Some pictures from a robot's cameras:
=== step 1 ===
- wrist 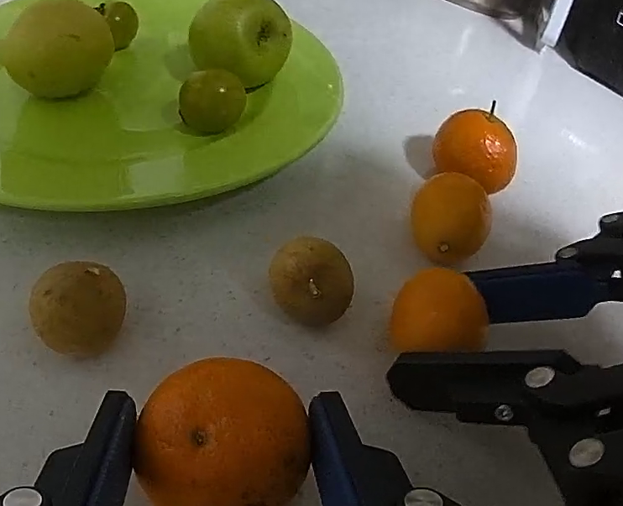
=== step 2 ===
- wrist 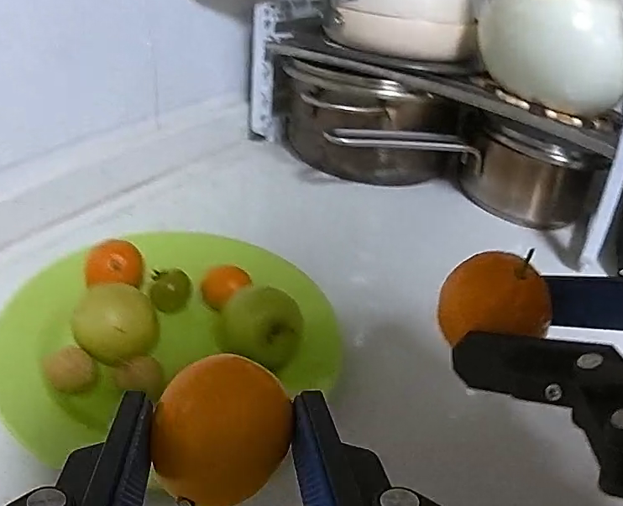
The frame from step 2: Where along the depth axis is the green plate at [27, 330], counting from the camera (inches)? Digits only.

11.5

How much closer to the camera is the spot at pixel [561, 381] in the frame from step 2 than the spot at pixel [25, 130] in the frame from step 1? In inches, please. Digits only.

2.8

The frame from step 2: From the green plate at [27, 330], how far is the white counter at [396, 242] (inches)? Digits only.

12.3

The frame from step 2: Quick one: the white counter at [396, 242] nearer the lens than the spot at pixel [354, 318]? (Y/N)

N.

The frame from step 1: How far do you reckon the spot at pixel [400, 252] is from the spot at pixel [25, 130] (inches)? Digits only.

6.6

